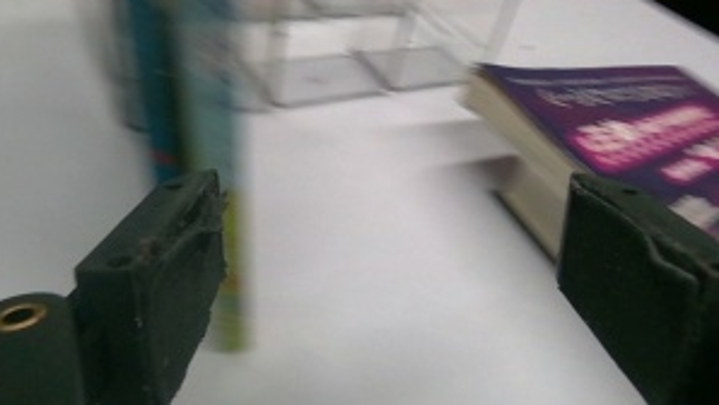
In this image, the depth of the surface at (715, 302) is roughly 6.9 centimeters.
From the lens, the surface at (305, 186) is about 25.4 centimeters away.
Between the surface at (114, 309) and the surface at (92, 71), the one closer to the camera is the surface at (114, 309).
The distance between the lens and the surface at (505, 73) is 26.9 centimeters.
The scene depth at the surface at (618, 112) is 27.4 centimeters.
The distance from the camera to the surface at (522, 73) is 27.5 centimeters.
